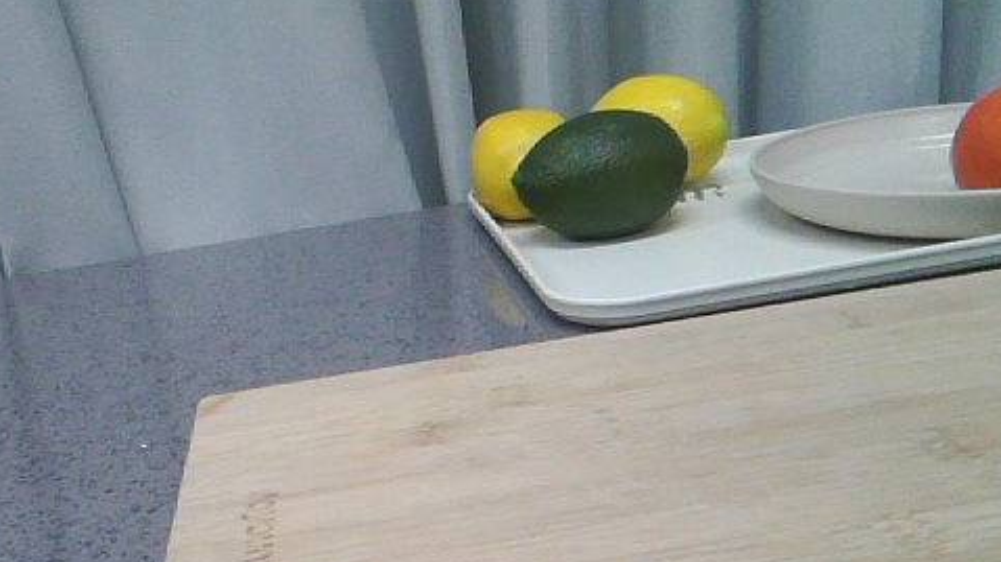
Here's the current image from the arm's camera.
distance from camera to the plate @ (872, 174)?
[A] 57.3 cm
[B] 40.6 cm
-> A
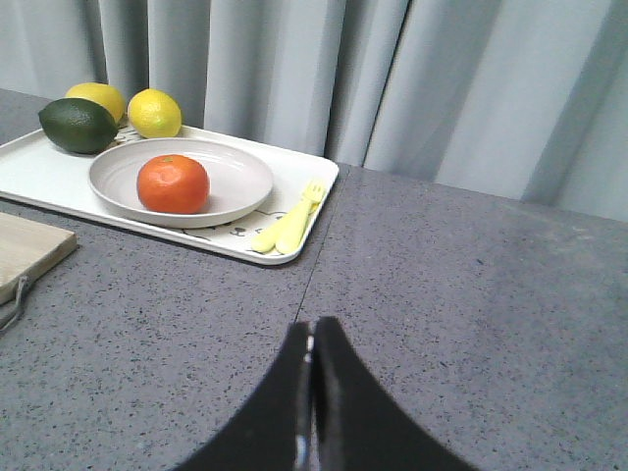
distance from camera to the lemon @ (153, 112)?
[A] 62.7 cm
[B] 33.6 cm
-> A
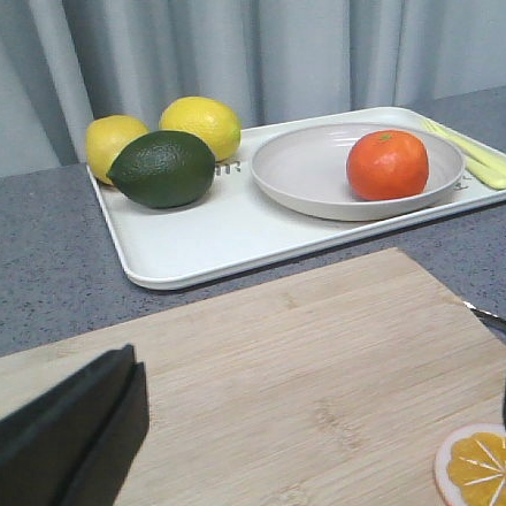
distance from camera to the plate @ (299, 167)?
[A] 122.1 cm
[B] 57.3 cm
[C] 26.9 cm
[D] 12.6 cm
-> B
